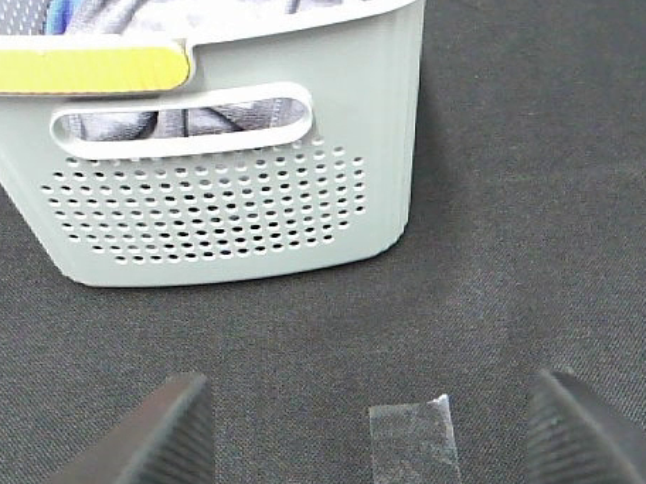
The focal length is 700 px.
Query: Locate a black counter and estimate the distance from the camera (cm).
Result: 625,143, 49.9 centimeters
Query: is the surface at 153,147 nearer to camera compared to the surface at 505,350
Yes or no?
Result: Yes
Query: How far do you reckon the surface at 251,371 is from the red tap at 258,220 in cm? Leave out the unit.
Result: Not in this picture
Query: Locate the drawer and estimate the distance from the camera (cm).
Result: Can't see any drawer
